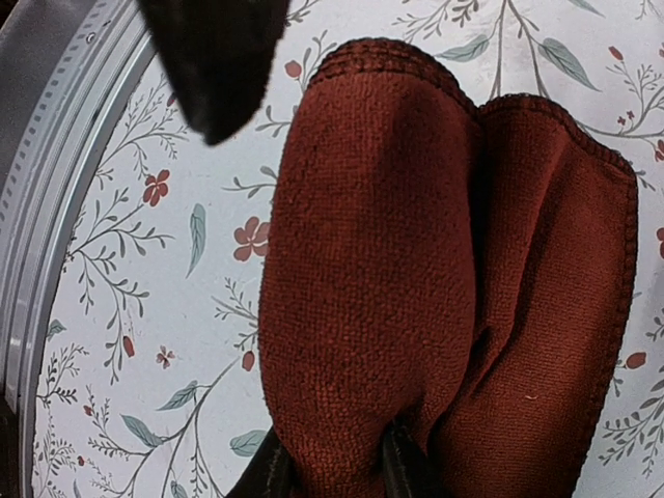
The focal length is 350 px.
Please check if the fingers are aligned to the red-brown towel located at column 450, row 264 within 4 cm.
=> No
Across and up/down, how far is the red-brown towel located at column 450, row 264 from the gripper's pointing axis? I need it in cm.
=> right: 2.5, then up: 5.0
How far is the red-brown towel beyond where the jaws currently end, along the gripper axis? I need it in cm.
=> 0.7
